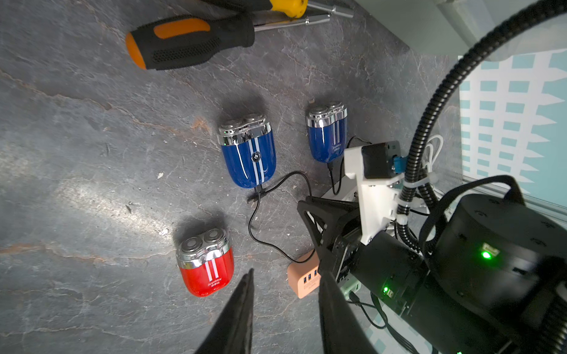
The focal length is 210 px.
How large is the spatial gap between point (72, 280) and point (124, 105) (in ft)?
0.51

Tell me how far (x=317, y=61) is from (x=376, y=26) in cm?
11.2

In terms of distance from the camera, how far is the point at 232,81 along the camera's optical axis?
0.20 meters

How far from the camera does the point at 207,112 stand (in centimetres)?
20.0

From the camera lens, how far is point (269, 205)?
0.922 feet

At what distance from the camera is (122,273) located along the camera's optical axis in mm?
208

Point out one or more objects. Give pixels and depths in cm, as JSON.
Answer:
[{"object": "red shaver", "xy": [206, 264], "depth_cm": 21.9}, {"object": "blue shaver", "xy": [248, 155], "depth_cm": 20.4}]

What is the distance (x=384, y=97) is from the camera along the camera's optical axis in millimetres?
339

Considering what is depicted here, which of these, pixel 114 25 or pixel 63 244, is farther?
pixel 63 244

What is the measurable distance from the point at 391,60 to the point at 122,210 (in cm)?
39.4

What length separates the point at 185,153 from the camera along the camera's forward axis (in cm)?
20.3

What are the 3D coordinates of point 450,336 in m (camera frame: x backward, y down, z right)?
(-0.153, 0.109, 0.122)

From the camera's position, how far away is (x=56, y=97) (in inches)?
5.67

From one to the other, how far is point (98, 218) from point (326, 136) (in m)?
0.24

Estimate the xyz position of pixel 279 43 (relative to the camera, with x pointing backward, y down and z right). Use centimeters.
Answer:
(-21.5, -13.2, -0.4)

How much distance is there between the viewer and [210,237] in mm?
226

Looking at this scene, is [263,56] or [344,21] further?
[344,21]

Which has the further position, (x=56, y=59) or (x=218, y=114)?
(x=218, y=114)
